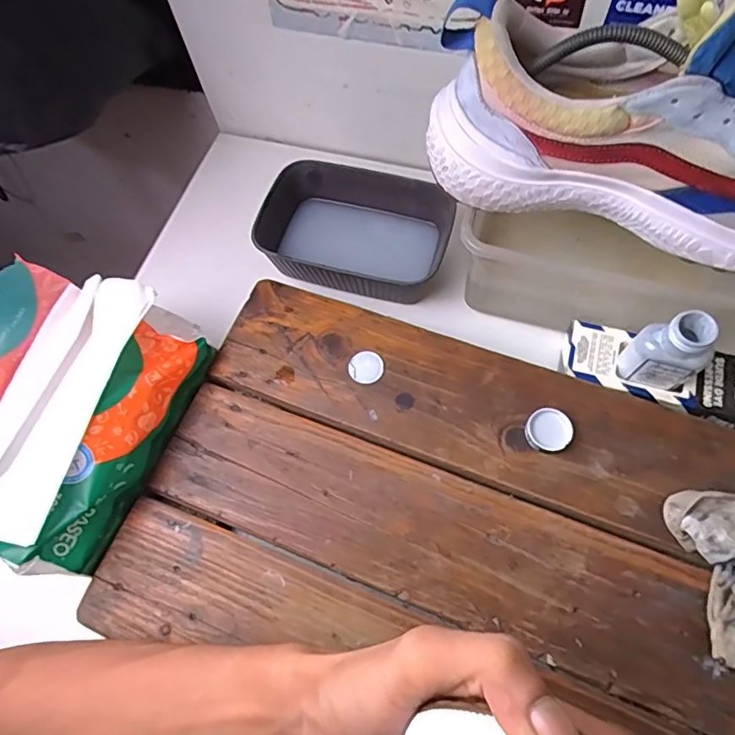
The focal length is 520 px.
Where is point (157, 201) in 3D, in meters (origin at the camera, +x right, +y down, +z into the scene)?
(-0.390, -0.308, 0.963)

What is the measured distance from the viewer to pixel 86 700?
10.78 inches

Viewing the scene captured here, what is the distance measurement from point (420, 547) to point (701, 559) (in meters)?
0.18

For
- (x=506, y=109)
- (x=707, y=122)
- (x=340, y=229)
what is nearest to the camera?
(x=707, y=122)

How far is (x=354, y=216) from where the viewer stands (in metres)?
0.51

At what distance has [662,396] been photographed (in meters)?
0.39

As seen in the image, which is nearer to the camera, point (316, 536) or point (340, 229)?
point (316, 536)

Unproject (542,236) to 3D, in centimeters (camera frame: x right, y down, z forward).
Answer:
(15.9, -11.9, 47.1)

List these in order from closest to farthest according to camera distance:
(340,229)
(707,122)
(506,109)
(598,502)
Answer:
(707,122) → (506,109) → (598,502) → (340,229)

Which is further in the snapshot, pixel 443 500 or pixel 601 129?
pixel 443 500

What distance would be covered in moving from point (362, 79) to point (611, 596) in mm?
468

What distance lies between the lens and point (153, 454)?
37.5 cm

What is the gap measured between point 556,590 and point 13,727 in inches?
12.54

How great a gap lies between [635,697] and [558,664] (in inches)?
1.82

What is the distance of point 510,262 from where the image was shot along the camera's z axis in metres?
0.38

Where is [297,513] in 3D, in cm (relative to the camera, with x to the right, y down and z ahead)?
(-4.9, 10.2, 36.4)

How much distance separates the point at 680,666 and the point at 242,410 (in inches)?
13.06

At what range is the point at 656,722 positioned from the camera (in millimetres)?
302

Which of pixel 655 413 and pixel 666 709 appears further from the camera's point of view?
pixel 655 413

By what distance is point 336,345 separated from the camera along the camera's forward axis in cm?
41.5

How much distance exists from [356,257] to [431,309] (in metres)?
0.10

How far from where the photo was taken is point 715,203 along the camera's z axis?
0.31 m

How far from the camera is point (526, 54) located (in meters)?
0.33
